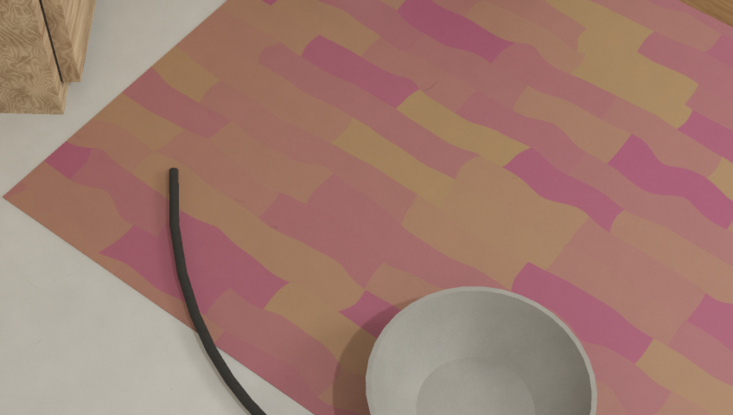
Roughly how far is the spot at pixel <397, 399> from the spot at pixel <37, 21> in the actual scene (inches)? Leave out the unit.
12.8

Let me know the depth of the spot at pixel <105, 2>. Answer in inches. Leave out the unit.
35.1

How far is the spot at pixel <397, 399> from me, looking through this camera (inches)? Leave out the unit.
27.4

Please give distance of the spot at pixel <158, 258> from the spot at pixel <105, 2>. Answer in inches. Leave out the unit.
9.2

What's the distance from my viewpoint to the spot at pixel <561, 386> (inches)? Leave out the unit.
27.5

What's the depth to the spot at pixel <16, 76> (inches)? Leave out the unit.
31.4

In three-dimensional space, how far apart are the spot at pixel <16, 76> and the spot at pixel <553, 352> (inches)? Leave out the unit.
15.4

